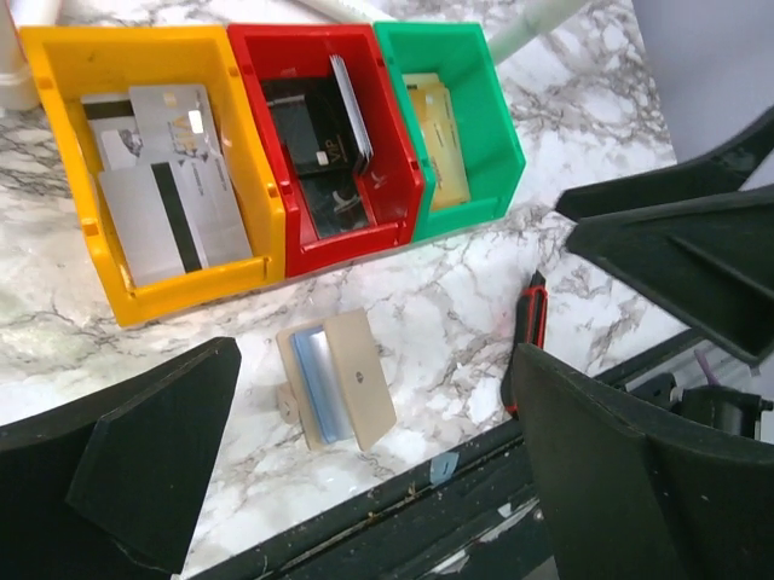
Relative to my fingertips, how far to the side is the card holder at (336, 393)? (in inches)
1.4 in left
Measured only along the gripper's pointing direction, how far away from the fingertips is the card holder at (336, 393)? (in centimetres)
10.1 cm
